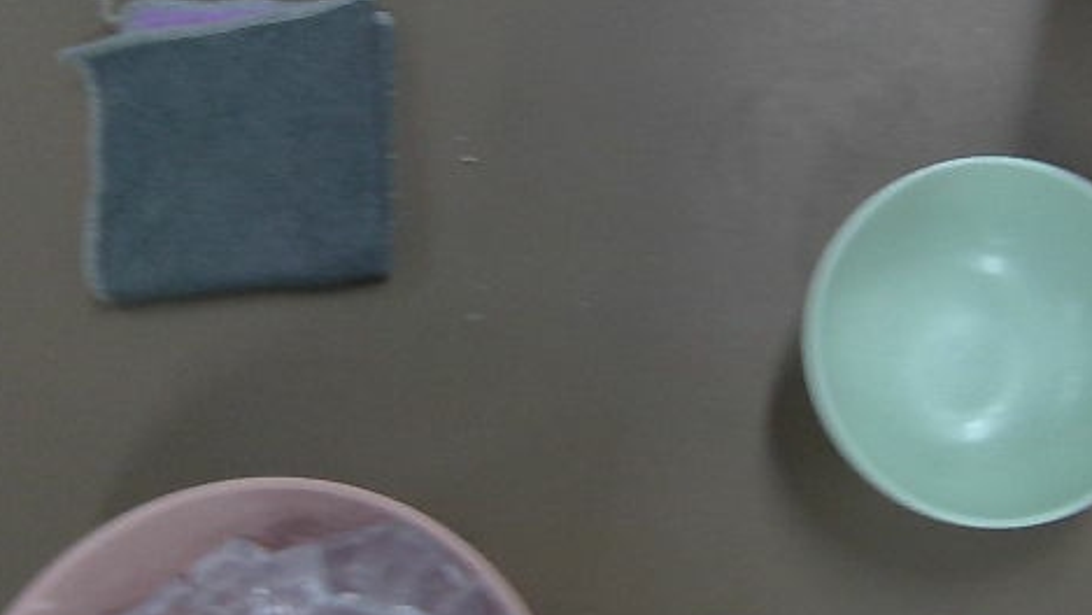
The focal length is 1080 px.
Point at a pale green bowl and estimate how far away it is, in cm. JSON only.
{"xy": [995, 336], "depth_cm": 43.3}
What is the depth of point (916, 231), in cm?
42.2
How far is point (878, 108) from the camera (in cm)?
46.1
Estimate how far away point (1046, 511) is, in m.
0.38
